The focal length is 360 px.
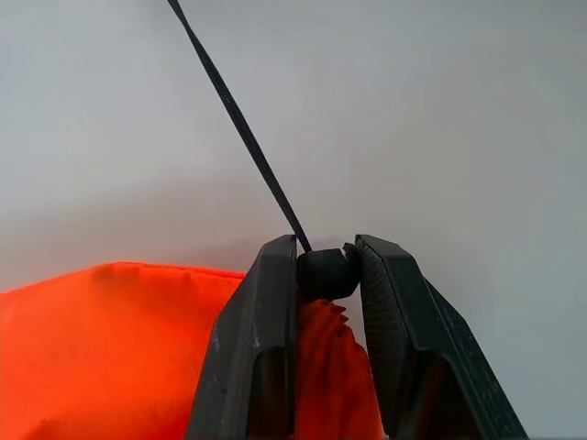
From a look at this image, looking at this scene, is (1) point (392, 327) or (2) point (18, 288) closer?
(1) point (392, 327)

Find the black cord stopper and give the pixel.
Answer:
(326, 272)

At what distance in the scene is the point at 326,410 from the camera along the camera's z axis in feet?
0.262

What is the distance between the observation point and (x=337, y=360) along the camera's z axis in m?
0.088

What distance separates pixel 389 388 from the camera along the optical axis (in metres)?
0.069

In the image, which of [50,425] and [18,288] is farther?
[18,288]

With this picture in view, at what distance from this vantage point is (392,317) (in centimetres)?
6.9

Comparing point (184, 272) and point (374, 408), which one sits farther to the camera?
point (184, 272)

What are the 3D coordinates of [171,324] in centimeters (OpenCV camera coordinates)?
(-3.0, 2.6, 9.1)

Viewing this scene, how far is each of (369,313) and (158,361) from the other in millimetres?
51

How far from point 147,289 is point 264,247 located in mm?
36

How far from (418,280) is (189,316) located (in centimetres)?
5.6

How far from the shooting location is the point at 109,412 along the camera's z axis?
79 mm

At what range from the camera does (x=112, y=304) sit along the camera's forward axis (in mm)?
93

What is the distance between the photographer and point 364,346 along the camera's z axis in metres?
0.095

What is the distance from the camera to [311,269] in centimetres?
9.0

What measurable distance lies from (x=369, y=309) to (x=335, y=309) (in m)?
0.013

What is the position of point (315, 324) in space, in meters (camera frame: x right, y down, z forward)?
(0.006, 0.025, 0.090)
